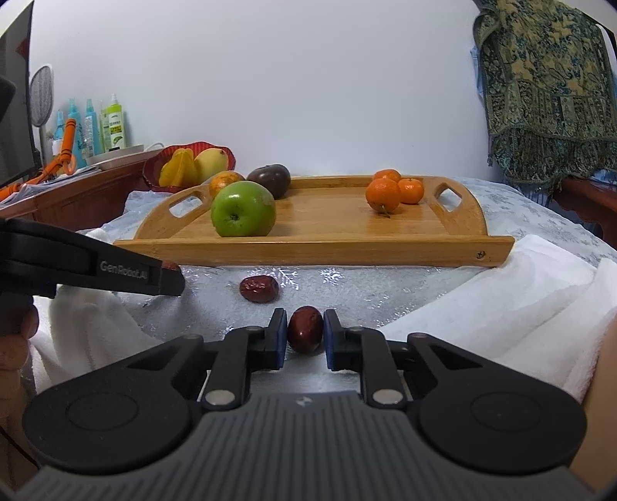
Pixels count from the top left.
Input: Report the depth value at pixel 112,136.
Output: 657 mm.
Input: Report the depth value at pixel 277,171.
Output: 398 mm.
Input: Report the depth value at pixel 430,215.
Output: 303 mm.
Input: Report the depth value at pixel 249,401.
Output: 55 mm.
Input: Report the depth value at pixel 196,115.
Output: 768 mm.
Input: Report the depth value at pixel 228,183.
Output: 368 mm.
